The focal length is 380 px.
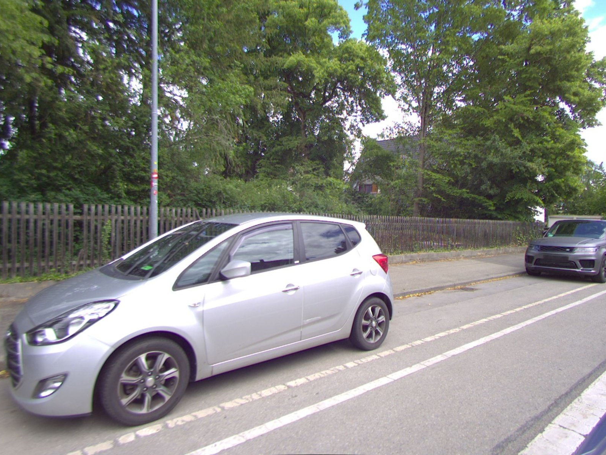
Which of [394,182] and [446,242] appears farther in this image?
[394,182]

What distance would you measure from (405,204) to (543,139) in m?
8.46

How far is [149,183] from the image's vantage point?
23.4ft

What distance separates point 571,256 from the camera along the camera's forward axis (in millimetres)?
9938

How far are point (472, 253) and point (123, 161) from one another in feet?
40.5

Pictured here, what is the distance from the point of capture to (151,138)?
313 inches

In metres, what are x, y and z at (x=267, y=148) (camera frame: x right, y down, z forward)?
(-3.13, -6.75, 33.69)

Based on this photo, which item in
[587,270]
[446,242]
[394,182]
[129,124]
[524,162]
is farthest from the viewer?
[394,182]

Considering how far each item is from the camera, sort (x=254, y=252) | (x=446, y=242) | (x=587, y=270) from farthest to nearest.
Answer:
(x=446, y=242)
(x=587, y=270)
(x=254, y=252)

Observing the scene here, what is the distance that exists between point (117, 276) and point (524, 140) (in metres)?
17.4

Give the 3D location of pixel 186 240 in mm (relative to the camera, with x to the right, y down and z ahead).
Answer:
(-1088, 120, 3603)

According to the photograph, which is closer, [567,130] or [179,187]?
[179,187]

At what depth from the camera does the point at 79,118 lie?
792 cm

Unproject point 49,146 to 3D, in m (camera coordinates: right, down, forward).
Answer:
(-4.48, -1.38, 6.86)

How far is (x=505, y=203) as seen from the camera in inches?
737

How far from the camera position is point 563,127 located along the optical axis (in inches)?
759

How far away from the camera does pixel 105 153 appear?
7.22 m

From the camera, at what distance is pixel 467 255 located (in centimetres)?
1400

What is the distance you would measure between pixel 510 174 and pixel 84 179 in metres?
20.5

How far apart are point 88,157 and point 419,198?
52.6 feet

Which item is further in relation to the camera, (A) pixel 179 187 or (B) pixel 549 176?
(B) pixel 549 176

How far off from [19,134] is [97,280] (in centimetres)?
748

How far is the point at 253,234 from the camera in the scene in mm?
4419
